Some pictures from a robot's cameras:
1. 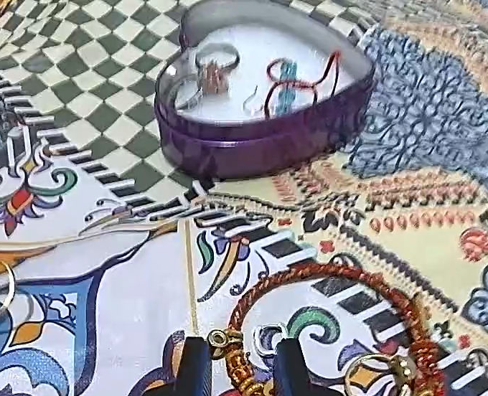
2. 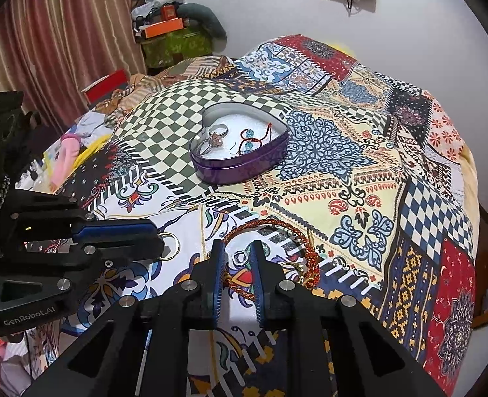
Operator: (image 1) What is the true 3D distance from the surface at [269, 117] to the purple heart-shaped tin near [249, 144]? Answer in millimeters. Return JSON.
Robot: {"result_mm": 15}
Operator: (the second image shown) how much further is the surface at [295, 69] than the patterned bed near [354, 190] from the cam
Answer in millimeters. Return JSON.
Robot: {"result_mm": 267}
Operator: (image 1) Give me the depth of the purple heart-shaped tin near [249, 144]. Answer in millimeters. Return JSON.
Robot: {"result_mm": 179}
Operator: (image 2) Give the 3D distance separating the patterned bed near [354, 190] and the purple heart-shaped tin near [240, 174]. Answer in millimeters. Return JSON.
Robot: {"result_mm": 106}
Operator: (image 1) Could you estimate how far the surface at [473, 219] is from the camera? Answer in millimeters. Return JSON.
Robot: {"result_mm": 154}
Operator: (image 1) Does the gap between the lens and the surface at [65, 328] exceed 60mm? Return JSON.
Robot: {"result": true}
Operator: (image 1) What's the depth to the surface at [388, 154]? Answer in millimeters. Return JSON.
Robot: {"result_mm": 205}
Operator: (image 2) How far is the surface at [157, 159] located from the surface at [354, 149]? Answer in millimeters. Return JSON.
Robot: {"result_mm": 239}
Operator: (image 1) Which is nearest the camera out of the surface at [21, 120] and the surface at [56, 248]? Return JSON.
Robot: {"result": "surface at [56, 248]"}
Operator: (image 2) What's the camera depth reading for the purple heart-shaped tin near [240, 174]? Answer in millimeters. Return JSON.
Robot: {"result_mm": 189}
